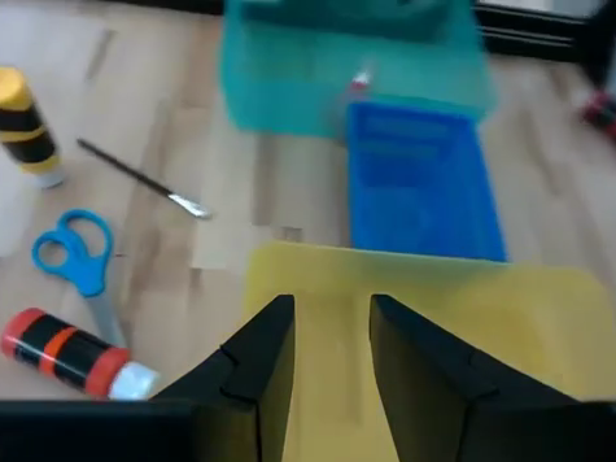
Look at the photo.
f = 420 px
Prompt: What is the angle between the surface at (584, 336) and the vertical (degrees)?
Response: 5 deg

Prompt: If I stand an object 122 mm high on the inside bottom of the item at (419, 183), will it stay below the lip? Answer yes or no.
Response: no

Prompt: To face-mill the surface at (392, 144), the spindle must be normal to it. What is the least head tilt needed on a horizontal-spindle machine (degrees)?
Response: 10 deg

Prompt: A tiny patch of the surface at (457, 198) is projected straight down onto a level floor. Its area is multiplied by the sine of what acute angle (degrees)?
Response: 7 deg

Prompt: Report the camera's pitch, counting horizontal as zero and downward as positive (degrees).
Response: 58 deg

